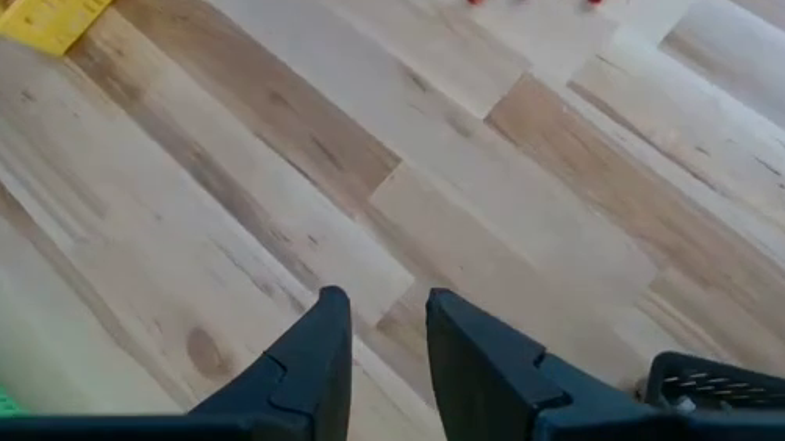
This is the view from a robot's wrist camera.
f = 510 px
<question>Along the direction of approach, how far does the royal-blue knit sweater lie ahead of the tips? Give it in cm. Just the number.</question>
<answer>not visible</answer>
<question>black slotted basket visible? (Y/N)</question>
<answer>Y</answer>
